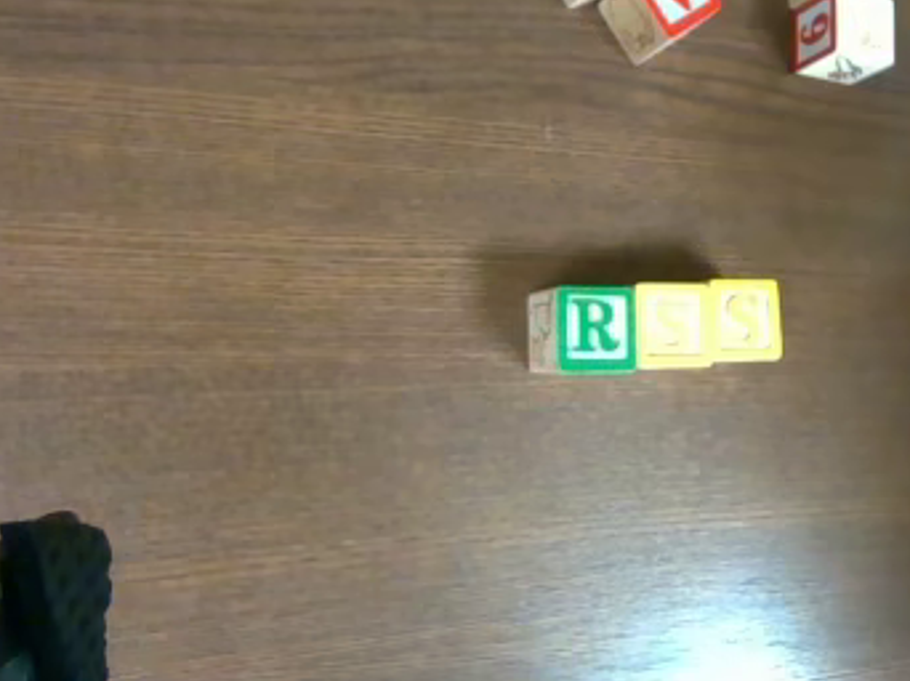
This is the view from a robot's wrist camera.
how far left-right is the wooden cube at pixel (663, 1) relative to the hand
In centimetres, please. About 5.2 centimetres to the right, I think.
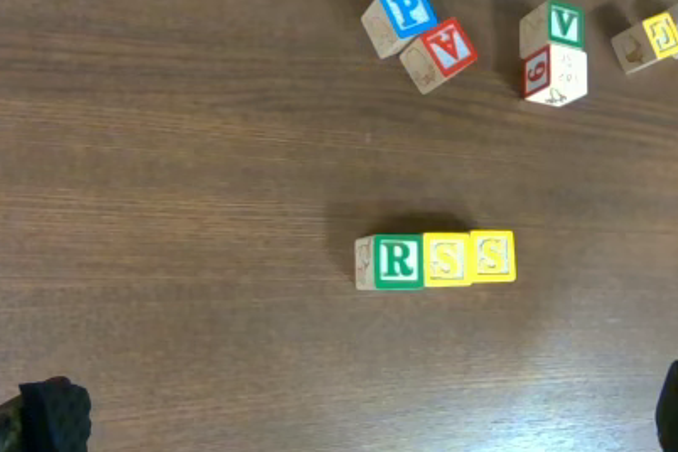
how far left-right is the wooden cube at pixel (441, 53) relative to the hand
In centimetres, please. About 5.2 centimetres to the right, I think.
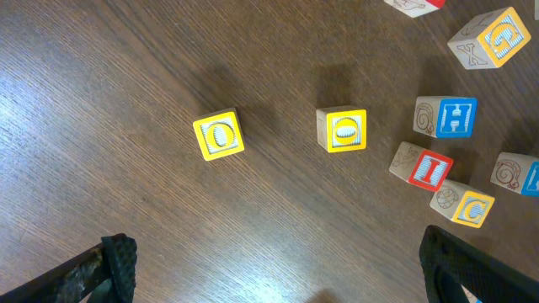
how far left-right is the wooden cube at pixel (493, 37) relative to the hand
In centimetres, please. About 16.1 centimetres to the right, I think.
